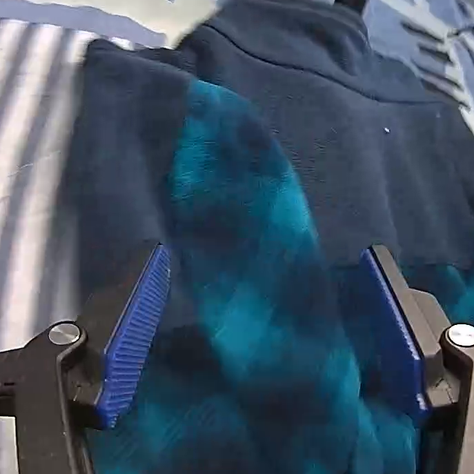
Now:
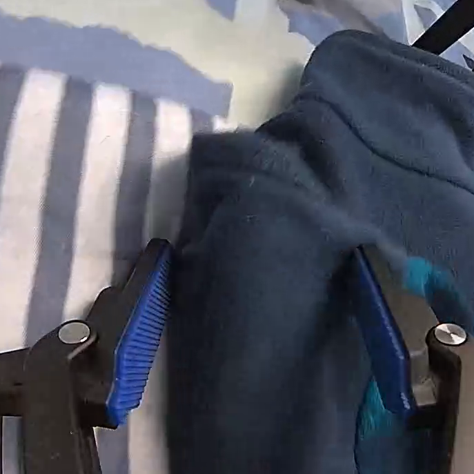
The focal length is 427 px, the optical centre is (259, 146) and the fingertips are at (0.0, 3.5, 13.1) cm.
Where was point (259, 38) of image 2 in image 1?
[189, 10]
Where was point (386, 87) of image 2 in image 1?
[264, 20]
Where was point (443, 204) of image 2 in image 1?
[317, 94]
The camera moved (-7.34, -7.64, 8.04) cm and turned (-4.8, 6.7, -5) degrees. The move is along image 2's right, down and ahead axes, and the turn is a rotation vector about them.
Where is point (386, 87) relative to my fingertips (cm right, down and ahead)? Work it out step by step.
Match in image 1: (264, 20)
Lens distortion: small
Corrected for the turn = (264, 20) rotated by (4.8, -6.7, 5) degrees = (226, -22)
Parallax in x = 226 - 386 = -160 px
Pixels from centre = 226 - 259 = -33 px
Depth = (focal length * move right - pixels from centre * move ahead) / parallax = (427 * (-7.34) - (-33) * 8.04) / (-160) = (-3134.18 - (-265.32)) / (-160) = -2868.86 / (-160) = 17.9 cm
Right of the camera: about 5.5 cm
Down from the camera: about -2.6 cm
From the fingertips = (right, down, depth) - fingertips = (5.5, -2.6, 17.9) - (0.0, 3.5, 13.1) = (5.5, -6.1, 4.8) cm
Is that point where the fingertips would close? no
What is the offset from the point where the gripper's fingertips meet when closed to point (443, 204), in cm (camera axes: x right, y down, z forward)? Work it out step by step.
Match in image 1: (317, 94)
Lens distortion: too large to triangulate
Depth: about 16.2 cm
Right of the camera: about 7.5 cm
Down from the camera: about 2.4 cm
From the fingertips = (right, down, depth) - fingertips = (7.5, 2.4, 16.2) - (0.0, 3.5, 13.1) = (7.5, -1.1, 3.1) cm
Is that point where the fingertips would close? no
